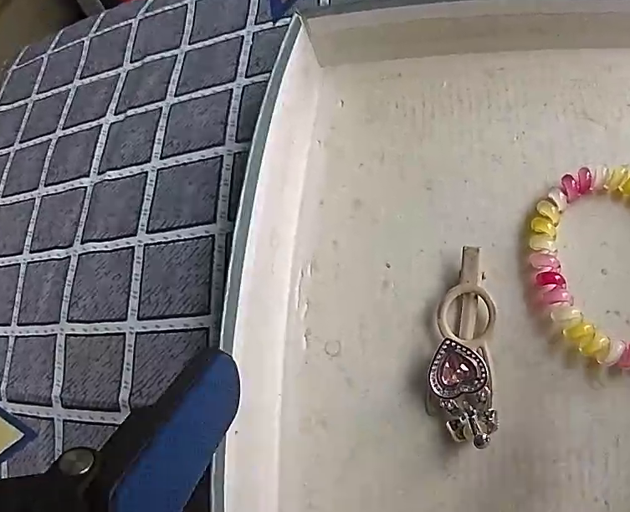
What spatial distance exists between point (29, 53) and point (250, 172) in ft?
0.942

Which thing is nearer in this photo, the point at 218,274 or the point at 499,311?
the point at 499,311

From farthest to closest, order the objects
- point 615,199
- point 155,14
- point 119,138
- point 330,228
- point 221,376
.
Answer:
point 155,14 > point 119,138 > point 330,228 > point 615,199 > point 221,376

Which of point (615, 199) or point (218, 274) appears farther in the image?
point (218, 274)

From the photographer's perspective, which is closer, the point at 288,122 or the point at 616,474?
the point at 616,474

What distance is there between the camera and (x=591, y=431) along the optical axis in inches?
5.31

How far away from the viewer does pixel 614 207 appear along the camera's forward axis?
0.157 metres

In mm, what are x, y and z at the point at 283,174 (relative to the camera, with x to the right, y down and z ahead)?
(-12, -30, 193)

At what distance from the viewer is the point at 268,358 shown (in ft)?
0.564

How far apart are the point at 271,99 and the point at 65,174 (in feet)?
0.477

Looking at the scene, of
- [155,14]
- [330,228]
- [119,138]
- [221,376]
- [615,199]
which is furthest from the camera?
[155,14]

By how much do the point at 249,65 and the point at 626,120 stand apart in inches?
7.04

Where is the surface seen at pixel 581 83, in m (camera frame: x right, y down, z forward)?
(0.106, -0.071, 0.181)

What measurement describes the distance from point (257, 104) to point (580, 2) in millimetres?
150

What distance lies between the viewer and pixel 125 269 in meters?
0.223

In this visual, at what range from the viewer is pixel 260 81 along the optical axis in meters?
0.240

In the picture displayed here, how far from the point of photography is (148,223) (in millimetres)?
228

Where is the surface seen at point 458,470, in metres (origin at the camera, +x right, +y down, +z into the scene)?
(0.041, 0.067, 0.145)

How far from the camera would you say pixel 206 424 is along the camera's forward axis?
0.335 ft

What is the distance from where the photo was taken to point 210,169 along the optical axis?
0.228 m

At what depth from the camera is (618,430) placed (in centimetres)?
13.2

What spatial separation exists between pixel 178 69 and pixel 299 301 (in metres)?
0.158

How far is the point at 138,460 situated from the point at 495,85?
0.187 m
